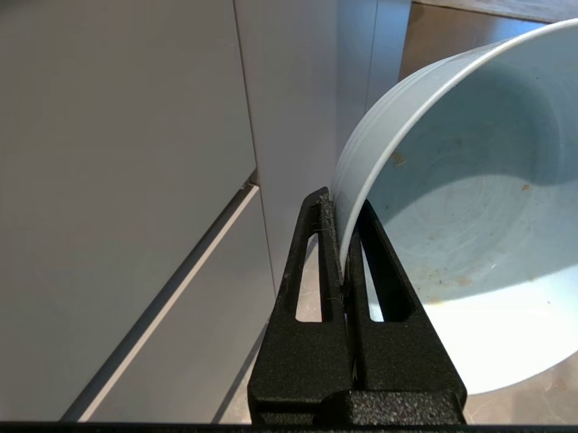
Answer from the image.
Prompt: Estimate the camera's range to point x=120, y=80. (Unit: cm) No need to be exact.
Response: 27 centimeters

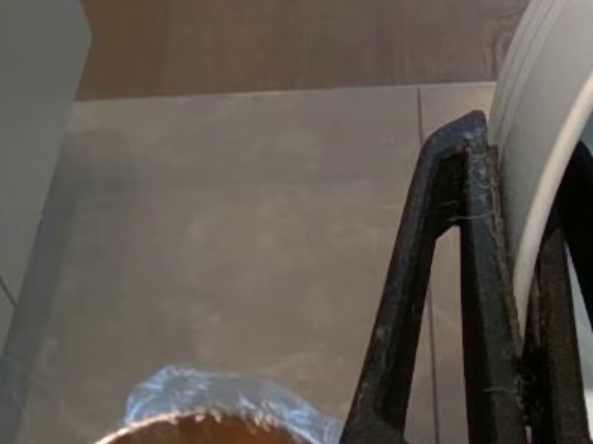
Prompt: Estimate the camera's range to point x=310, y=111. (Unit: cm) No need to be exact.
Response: 111 centimeters

